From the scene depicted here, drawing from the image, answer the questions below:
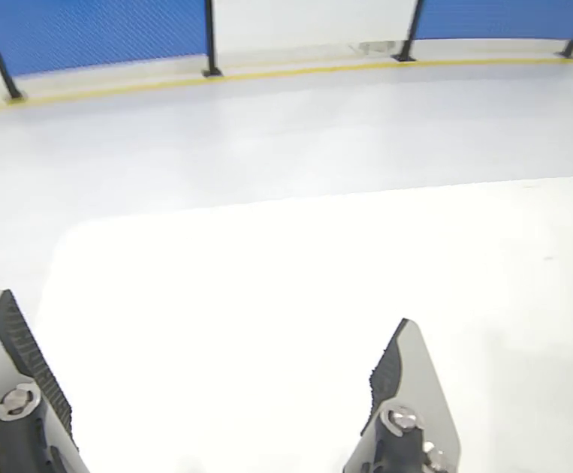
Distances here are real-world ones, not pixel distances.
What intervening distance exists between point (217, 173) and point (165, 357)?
1618mm

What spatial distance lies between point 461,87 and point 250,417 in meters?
3.017

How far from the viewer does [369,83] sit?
277.6 centimetres

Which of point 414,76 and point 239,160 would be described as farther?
point 414,76

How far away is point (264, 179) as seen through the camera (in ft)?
6.029

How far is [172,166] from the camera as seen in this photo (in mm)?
1868

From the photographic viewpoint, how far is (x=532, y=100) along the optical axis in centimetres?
272.6

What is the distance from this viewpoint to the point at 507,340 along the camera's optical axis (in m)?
0.362

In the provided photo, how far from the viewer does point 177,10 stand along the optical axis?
2.471 meters

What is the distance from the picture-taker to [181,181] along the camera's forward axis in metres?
1.774

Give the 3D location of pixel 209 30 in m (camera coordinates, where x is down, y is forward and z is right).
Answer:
(-1.378, 2.599, -0.523)

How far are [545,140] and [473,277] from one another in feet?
7.662

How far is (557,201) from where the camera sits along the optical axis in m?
0.548

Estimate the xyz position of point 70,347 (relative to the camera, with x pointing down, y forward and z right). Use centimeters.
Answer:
(10.0, 29.4, -20.0)

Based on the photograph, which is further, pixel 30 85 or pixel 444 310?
pixel 30 85

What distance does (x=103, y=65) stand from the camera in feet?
8.111

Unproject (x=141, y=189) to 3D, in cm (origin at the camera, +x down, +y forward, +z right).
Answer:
(-23.7, 169.6, -68.7)

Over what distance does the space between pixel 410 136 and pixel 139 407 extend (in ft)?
7.376

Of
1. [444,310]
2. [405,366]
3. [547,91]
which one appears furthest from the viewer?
[547,91]

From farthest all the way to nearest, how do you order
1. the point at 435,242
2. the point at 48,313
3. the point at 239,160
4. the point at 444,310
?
1. the point at 239,160
2. the point at 435,242
3. the point at 444,310
4. the point at 48,313

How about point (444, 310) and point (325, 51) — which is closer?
point (444, 310)

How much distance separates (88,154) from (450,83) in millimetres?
2419

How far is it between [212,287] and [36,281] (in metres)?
1.235
